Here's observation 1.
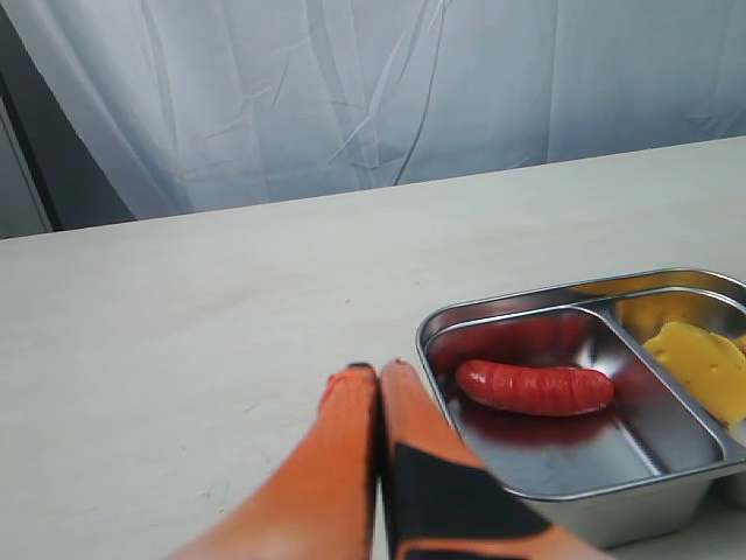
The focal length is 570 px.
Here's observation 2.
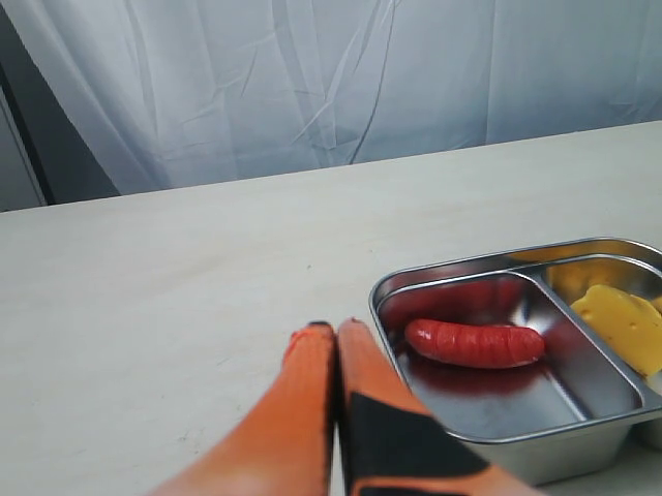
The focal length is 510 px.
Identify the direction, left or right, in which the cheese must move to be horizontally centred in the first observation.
left
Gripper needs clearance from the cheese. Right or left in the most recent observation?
left
